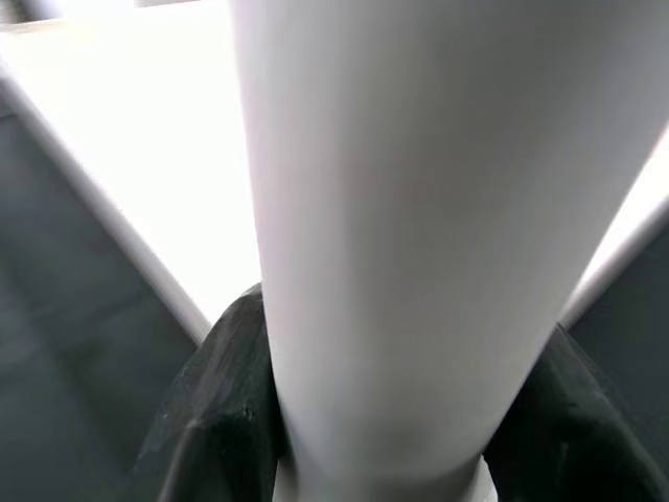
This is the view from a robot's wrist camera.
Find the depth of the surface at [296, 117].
4 centimetres

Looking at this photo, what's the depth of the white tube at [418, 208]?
4 centimetres

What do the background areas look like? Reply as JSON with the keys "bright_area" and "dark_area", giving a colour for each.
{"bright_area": "white", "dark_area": "dark grey"}

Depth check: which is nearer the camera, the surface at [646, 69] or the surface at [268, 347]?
The surface at [646, 69]

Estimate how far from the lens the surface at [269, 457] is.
6 centimetres

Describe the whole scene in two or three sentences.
A smooth, plain white or light grey object with a rounded, tapering shape fills the middle of the view, between two black gripper fingers. Behind it is a very bright white area with straight edges, next to dark grey areas. The background is blurry.

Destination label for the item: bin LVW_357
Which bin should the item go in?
The item should go in bin LVW_357.

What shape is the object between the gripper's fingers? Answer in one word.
Cylindrical

